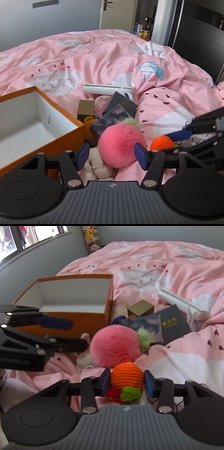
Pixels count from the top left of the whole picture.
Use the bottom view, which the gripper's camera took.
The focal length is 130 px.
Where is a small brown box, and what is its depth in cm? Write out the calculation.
Location: (141, 309)
Endpoints: (127, 309), (154, 306)
Apparent size = sqrt((154 - 127)^2 + (309 - 306)^2) = 27 px
Real size ≈ 7.0 cm
Depth = focal length * real size / apparent size = 130 * 7.0 / 27 = 33.7 cm
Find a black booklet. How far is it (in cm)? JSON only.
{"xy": [174, 324], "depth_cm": 26.3}
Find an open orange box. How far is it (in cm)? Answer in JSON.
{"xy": [93, 319], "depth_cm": 26.1}
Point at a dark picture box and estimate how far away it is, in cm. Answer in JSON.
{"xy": [142, 324], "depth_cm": 25.4}
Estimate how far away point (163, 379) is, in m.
0.099
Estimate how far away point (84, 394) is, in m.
0.071
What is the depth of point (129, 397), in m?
0.115
